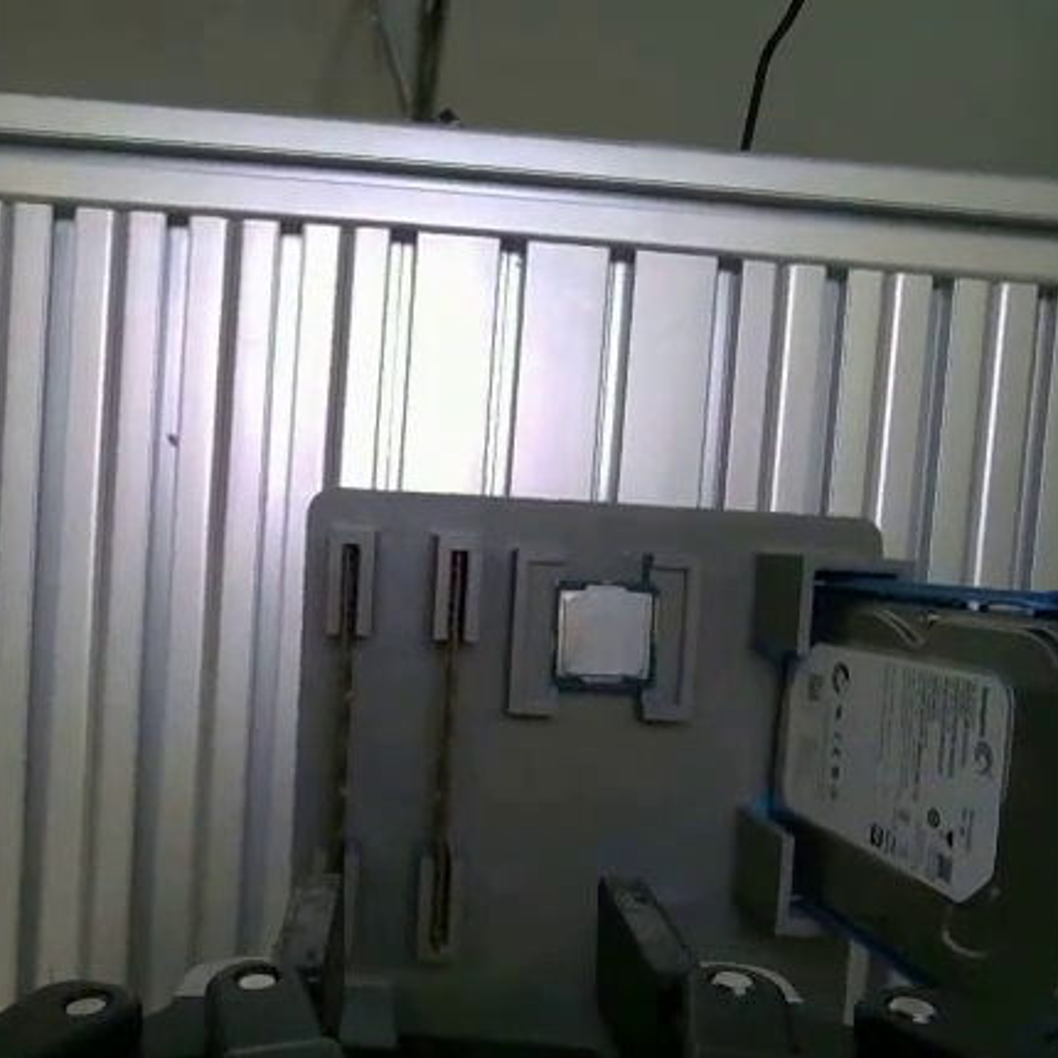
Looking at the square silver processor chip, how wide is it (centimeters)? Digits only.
3.3
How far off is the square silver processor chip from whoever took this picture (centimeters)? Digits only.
33.4
